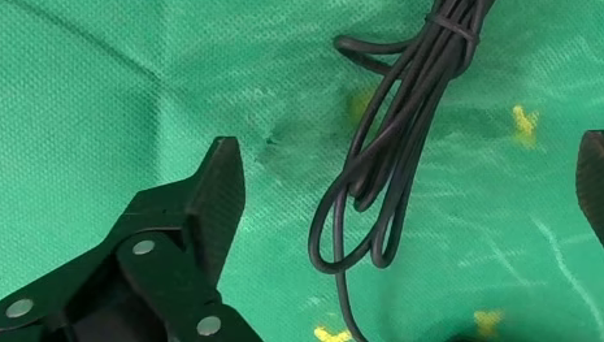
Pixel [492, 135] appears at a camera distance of 17.9 cm.
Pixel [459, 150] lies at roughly 17.9 cm from the camera.
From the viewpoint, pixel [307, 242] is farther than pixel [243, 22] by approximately 3.1 cm.
